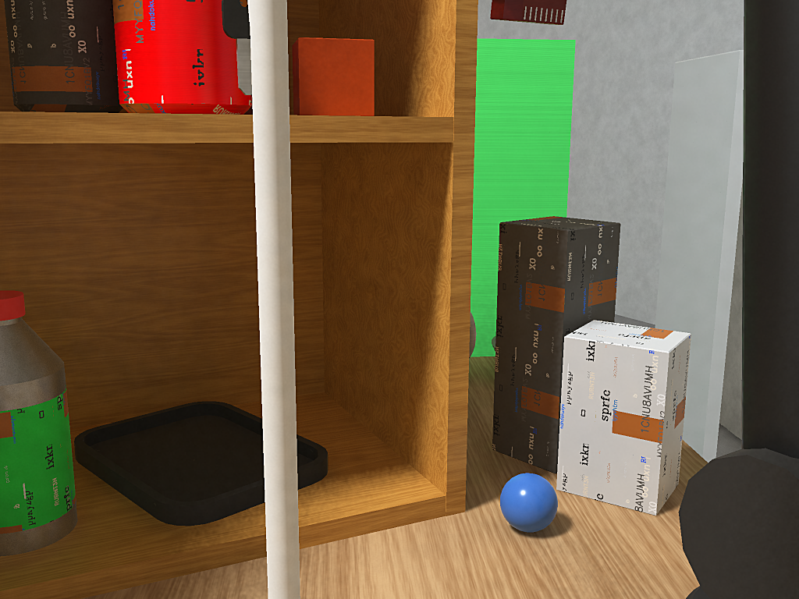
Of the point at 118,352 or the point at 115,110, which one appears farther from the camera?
the point at 118,352

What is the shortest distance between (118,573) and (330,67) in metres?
0.341

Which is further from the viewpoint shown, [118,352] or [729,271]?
[729,271]

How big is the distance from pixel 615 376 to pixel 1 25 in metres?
0.536

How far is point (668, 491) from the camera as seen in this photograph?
603 mm

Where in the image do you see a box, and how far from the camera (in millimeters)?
[534, 320], 642 millimeters

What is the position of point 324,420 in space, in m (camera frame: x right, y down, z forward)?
(-0.068, 0.109, 0.722)

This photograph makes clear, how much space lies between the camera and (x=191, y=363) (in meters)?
0.733

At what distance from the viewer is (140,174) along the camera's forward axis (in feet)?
2.239

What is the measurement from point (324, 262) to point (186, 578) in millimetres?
345

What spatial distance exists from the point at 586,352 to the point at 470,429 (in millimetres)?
191

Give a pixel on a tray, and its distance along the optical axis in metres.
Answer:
(189, 461), 0.624 metres

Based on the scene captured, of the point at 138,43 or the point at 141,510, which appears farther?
the point at 141,510

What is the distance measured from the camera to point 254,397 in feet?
2.514

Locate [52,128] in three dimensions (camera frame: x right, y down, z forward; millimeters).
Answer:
(-182, -90, 419)

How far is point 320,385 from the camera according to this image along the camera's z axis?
2.604 ft

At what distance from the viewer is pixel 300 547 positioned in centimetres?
53.2

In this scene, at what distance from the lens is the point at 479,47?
106.6 cm

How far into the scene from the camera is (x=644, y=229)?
14.229 feet
